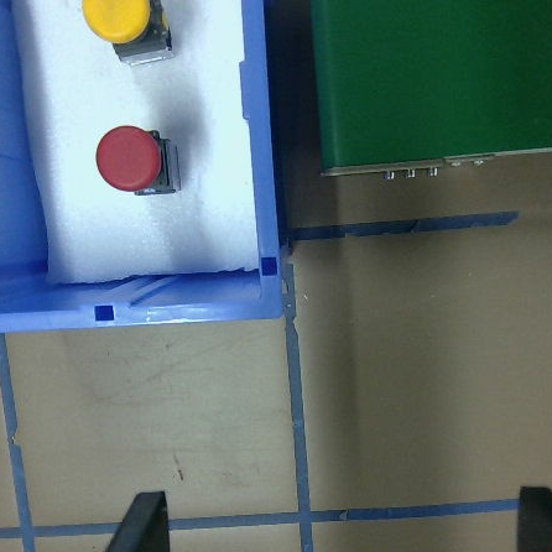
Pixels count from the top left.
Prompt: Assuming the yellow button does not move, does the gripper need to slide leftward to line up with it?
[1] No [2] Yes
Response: 2

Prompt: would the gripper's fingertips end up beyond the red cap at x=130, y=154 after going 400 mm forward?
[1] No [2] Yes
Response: 2

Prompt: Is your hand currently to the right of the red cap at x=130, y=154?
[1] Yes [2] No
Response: 1

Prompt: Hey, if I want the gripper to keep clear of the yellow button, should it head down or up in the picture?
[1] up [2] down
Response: 2

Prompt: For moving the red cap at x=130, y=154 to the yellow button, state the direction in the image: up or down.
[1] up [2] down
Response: 1

